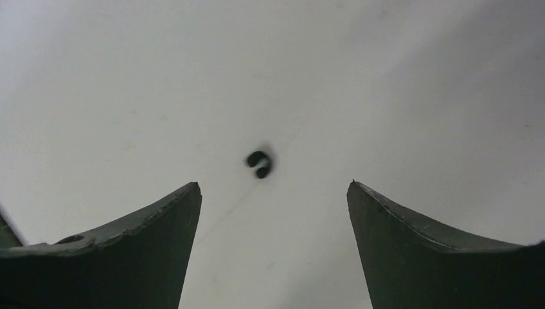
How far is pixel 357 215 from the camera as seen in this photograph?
13.2cm

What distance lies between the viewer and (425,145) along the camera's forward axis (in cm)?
24.3

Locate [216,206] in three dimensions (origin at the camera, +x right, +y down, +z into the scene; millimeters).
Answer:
(-60, 53, 284)

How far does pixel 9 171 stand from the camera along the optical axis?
336 millimetres

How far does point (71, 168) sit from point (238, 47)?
0.779ft

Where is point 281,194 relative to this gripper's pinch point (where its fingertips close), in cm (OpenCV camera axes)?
(0.7, 2.1, 12.0)

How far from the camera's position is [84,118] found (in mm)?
312

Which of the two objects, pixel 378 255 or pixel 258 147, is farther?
pixel 258 147

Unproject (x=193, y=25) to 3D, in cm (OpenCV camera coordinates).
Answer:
(-8.4, -13.4, 28.2)

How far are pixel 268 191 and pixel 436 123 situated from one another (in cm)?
16.3

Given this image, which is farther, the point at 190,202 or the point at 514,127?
the point at 514,127

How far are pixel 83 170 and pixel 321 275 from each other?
0.287 metres

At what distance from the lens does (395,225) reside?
0.091 m

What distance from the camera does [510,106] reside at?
22.9 centimetres

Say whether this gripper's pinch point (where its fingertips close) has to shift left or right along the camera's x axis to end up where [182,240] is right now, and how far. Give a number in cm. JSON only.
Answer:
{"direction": "left", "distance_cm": 3.9}

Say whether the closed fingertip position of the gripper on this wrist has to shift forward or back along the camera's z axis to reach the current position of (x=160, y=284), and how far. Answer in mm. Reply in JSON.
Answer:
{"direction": "back", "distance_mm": 53}

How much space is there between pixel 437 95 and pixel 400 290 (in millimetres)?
207

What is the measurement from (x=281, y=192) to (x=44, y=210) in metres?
0.289

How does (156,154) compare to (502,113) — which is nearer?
(502,113)

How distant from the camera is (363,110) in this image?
253mm

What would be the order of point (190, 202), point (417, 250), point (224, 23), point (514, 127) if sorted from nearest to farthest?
point (417, 250), point (190, 202), point (514, 127), point (224, 23)

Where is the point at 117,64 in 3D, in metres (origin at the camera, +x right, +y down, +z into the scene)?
(-0.173, -0.100, 0.301)

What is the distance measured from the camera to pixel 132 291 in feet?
0.255

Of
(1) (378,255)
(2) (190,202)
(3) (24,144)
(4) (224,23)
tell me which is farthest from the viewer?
(3) (24,144)

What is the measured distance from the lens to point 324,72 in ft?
0.848

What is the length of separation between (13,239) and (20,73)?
20.2 cm

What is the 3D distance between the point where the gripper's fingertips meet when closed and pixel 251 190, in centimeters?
13.0
